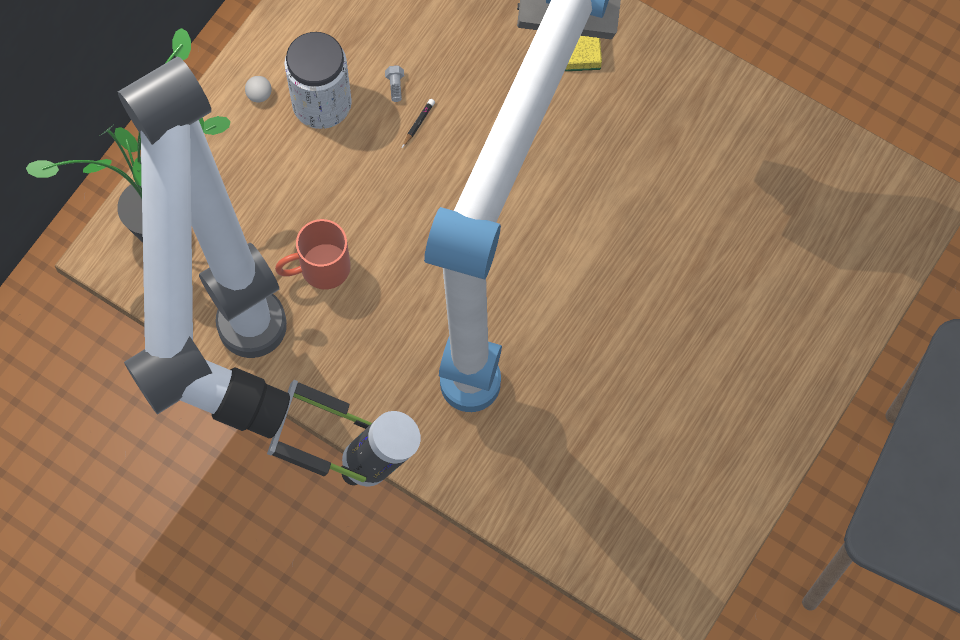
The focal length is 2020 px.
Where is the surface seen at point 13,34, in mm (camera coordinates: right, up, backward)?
(-746, 457, -3225)

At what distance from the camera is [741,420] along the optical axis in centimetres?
287.2

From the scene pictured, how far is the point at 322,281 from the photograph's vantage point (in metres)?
2.907

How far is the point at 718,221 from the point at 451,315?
61.1 cm

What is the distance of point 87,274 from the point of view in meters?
2.943

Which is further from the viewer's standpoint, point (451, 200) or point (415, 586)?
point (415, 586)

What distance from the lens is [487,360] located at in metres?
2.758

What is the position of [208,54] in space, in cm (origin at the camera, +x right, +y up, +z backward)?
(-52.2, 51.0, -387.6)

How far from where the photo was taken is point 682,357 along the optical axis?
290.4 cm

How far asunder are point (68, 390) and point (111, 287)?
2.484 ft

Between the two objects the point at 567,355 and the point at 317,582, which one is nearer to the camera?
the point at 567,355

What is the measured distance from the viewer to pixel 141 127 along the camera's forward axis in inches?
92.73

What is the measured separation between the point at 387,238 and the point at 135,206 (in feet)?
1.207

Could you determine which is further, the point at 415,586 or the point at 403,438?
the point at 415,586

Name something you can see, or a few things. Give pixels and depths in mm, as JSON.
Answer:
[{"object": "jar", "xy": [318, 80], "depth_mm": 2883}, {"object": "mug", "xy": [319, 255], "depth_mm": 2951}]

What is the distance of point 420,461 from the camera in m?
2.849

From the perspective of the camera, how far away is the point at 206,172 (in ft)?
8.125

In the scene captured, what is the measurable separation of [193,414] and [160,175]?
1311mm
